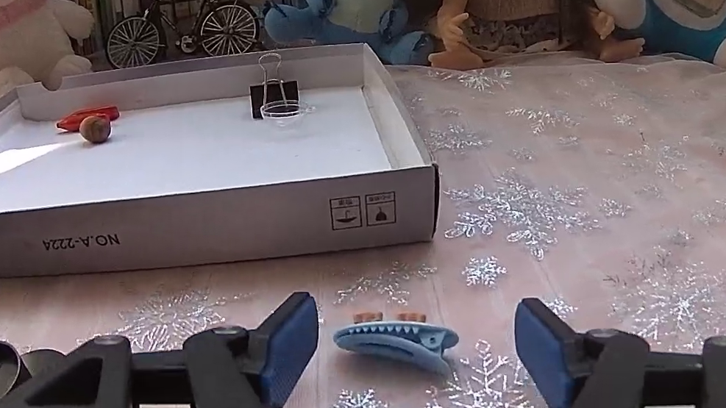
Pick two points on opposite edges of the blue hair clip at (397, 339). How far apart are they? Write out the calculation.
Physical size ≈ 3.1 cm
Endpoints: (347, 327), (444, 351)
Apparent size = √((444 - 347)² + (351 - 327)²) = 100 px
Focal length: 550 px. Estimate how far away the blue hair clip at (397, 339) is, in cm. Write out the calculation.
Distance from the camera = focal length · physical size / apparent size = 550 · 3.1 / 100 = 17.1 cm
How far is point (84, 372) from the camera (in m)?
0.073
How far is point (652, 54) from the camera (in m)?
0.513
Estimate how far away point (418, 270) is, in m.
0.213
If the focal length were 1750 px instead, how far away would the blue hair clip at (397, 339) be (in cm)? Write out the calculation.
Distance from the camera = focal length · physical size / apparent size = 1750 · 3.1 / 100 = 54.2 cm
